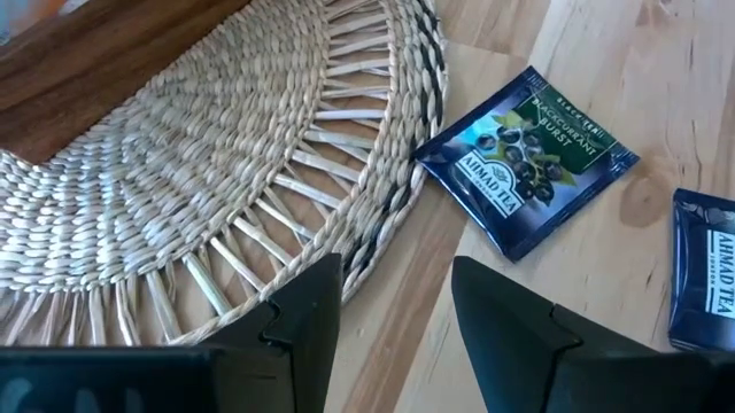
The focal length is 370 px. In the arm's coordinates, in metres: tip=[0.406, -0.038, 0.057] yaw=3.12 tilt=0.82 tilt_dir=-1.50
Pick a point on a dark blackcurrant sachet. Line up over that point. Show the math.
Dark blackcurrant sachet: at (703, 288)
Going straight down, the gripper lands at: (406, 308)
Offset right in the picture ≈ 0.111 m
Offset up in the picture ≈ 0.004 m
Picture right, in the arm's axes = (cos(yaw), sin(yaw)) = (cos(3.12), sin(3.12)) = (-1.000, 0.022)
Picture up, in the arm's axes = (-sin(yaw), cos(yaw)) = (-0.022, -1.000)
Move = offset right × picture right + offset up × picture up = 0.111 × (-1.000, 0.022) + 0.004 × (-0.022, -1.000) = (-0.111, -0.002) m
New position = tip + move = (0.406, -0.038) + (-0.111, -0.002) = (0.295, -0.040) m
Distance to move = √((-0.111)² + (-0.002)²) = 0.111 m
Already lined up (within 0.02 m)? 0.111 ≥ 0.02, so no
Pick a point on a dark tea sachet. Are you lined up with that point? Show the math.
Dark tea sachet: at (524, 160)
Going straight down, the gripper lands at: (406, 308)
Offset right in the picture ≈ 0.055 m
Offset up in the picture ≈ 0.063 m
Picture right, in the arm's axes = (cos(yaw), sin(yaw)) = (cos(3.12), sin(3.12)) = (-1.000, 0.022)
Picture up, in the arm's axes = (-sin(yaw), cos(yaw)) = (-0.022, -1.000)
Move = offset right × picture right + offset up × picture up = 0.055 × (-1.000, 0.022) + 0.063 × (-0.022, -1.000) = (-0.056, -0.062) m
New position = tip + move = (0.406, -0.038) + (-0.056, -0.062) = (0.350, -0.100) m
Distance to move = √((-0.056)² + (-0.062)²) = 0.084 m
Lined up (within 0.02 m)? 0.084 ≥ 0.02, so no
